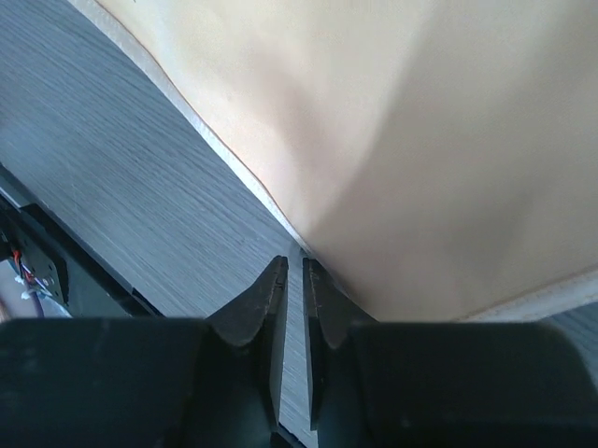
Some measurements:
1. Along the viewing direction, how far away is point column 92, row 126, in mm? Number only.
205
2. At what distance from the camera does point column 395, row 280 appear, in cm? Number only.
13.1
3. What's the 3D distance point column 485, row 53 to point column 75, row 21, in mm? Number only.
183
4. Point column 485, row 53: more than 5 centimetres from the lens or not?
yes
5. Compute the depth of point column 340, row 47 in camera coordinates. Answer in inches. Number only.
4.2
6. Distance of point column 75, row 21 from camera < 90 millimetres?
no
